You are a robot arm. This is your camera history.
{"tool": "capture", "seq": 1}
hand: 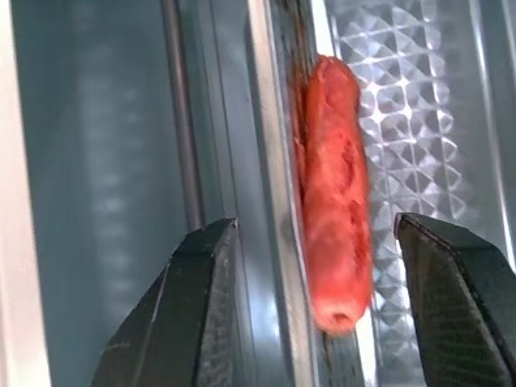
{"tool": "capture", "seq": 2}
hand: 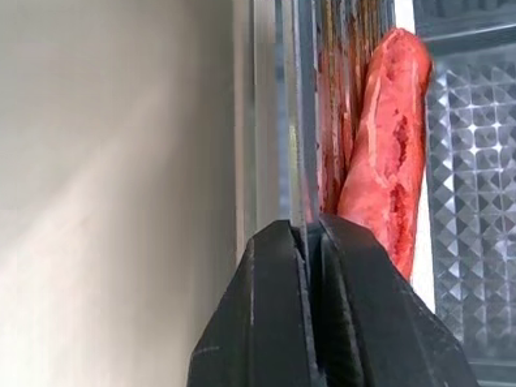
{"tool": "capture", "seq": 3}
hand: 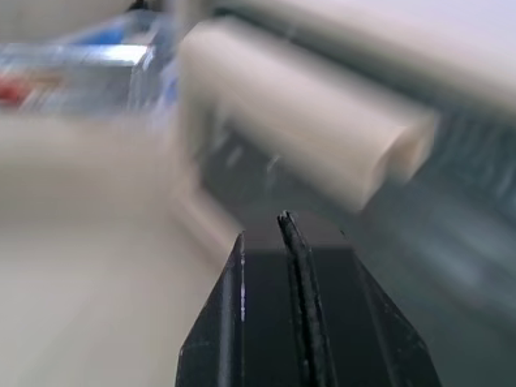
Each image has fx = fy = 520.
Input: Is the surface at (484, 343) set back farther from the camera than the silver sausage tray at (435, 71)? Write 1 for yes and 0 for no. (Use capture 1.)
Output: 0
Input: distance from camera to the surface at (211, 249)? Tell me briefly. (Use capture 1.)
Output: The depth is 8.1 cm.
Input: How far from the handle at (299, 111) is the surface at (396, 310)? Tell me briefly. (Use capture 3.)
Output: Estimated: 13.9 cm.
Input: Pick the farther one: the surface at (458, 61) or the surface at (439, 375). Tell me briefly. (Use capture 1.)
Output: My answer is the surface at (458, 61).
